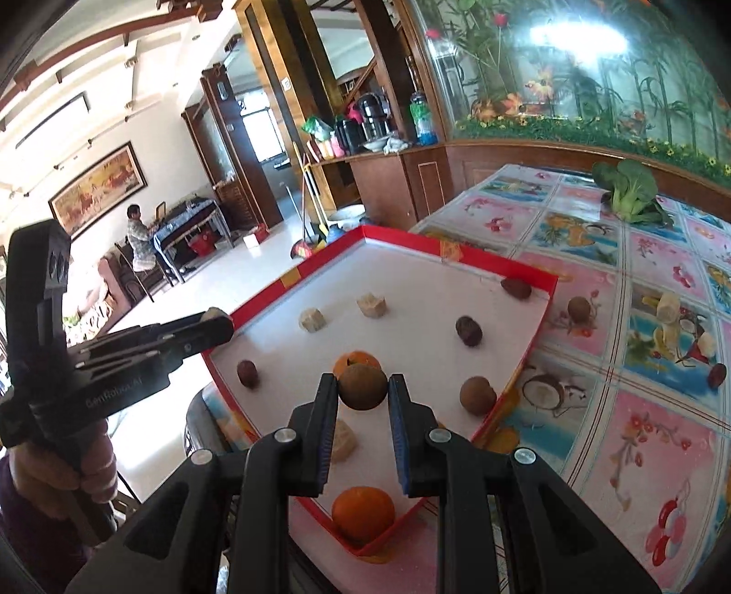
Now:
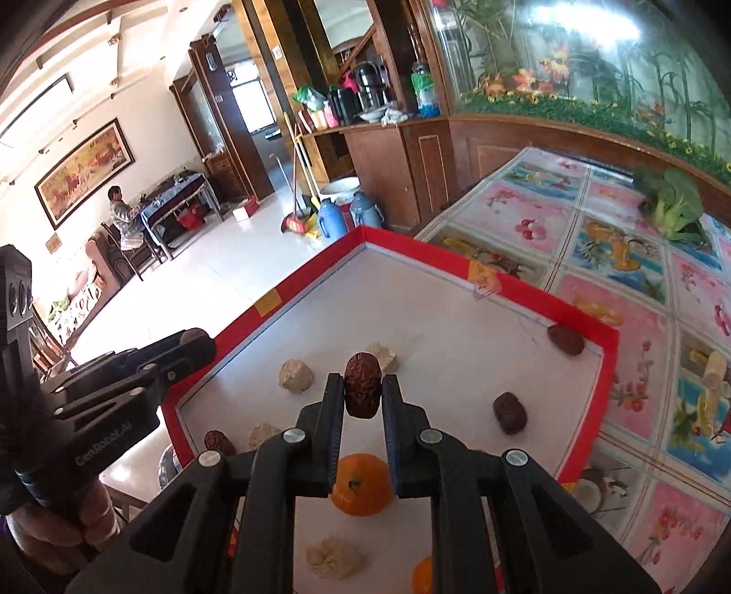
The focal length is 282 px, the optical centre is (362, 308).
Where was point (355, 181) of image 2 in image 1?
[361, 208]
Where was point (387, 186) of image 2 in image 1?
[390, 212]
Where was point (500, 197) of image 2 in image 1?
[476, 203]
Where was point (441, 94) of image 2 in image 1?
[438, 122]
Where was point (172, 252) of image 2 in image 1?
[183, 276]
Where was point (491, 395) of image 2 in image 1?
[456, 324]
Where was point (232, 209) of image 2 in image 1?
[242, 236]
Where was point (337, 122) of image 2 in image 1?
[343, 151]
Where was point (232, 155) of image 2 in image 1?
[242, 183]
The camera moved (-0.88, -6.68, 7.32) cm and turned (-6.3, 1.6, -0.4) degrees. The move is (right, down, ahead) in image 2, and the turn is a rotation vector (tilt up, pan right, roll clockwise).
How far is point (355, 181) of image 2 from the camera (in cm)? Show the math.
Same point in image 1: (361, 208)
Lens distortion: too large to triangulate
Estimated depth ≈ 175.0 cm
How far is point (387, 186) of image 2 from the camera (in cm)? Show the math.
Same point in image 1: (390, 212)
Lens distortion: too large to triangulate
Estimated depth ≈ 150.0 cm
